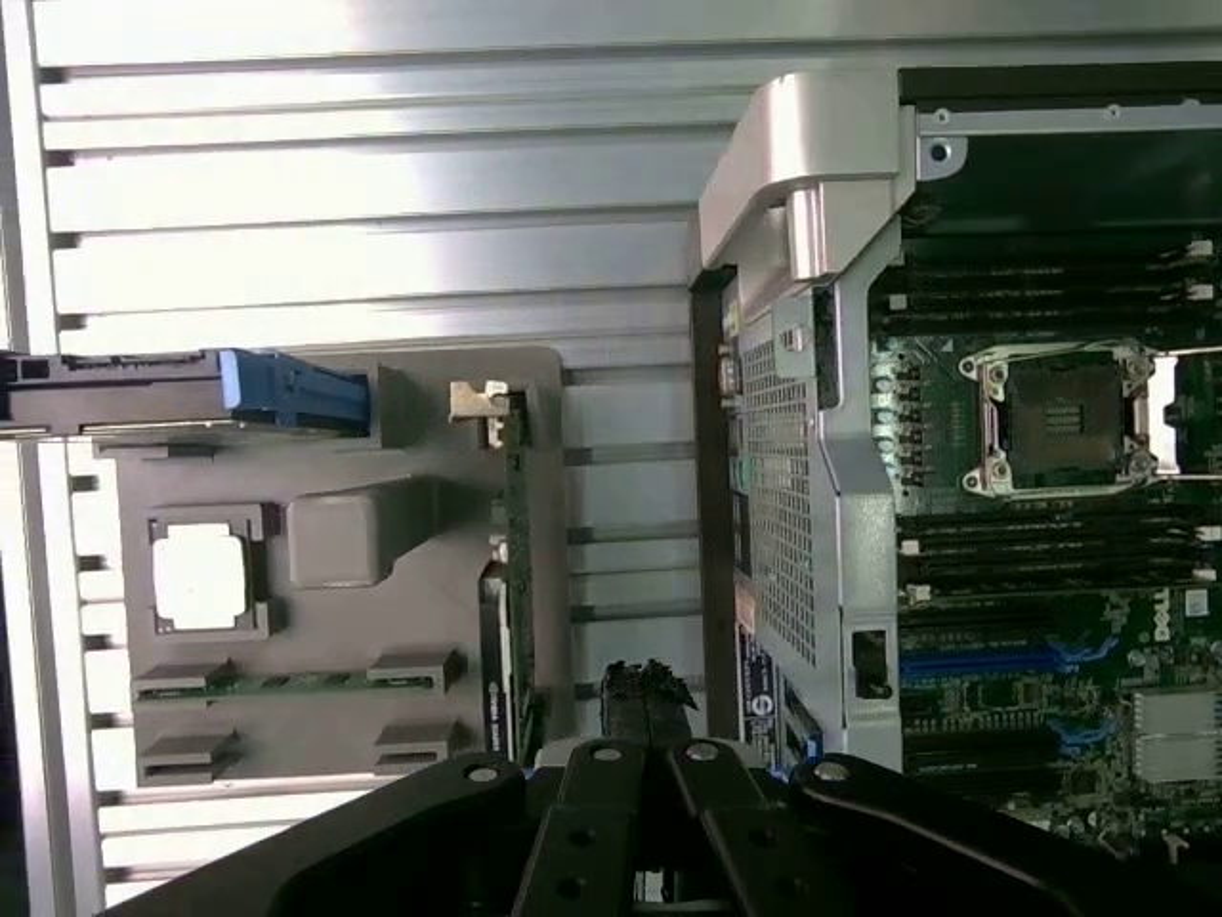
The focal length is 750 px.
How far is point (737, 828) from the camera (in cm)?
8.6
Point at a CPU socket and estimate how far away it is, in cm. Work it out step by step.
Location: (1066, 419)
Endpoints: (980, 423), (1159, 416)
Span in pixels = √((1159 − 980)² + (423 − 416)²) = 179 px
Real span ≈ 8.7 cm
Depth = focal length × real span / span in pixels = 750 × 8.7 / 179 = 36.5 cm
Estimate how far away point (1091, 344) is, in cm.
36.3
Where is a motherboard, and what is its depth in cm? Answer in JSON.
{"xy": [1045, 371], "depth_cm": 36.3}
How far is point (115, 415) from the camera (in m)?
0.22
